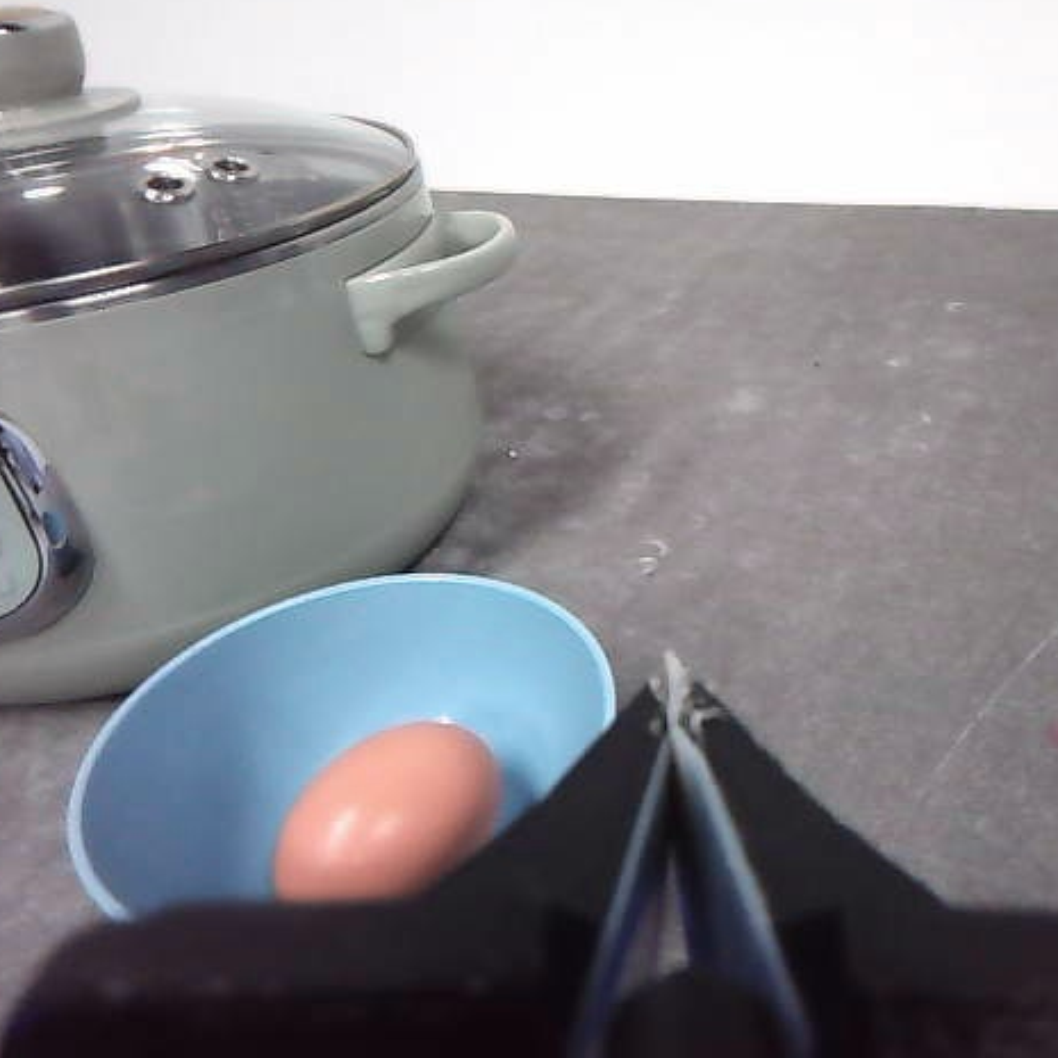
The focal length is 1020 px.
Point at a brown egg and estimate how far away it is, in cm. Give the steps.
Pixel: (387, 811)
Edge pixels: (285, 815), (498, 807)
Size in the image = √((498 − 285)² + (815 − 807)²) = 213 px
Actual size ≈ 5.0 cm
Depth = focal length × actual size ÷ size in the image = 1020 × 5.0 ÷ 213 = 23.9 cm
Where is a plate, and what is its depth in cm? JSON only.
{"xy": [205, 751], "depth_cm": 26.0}
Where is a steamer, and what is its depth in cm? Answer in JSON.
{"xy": [180, 467], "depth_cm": 28.7}
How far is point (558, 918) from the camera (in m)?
0.062
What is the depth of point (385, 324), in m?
0.316
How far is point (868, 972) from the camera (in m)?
0.054
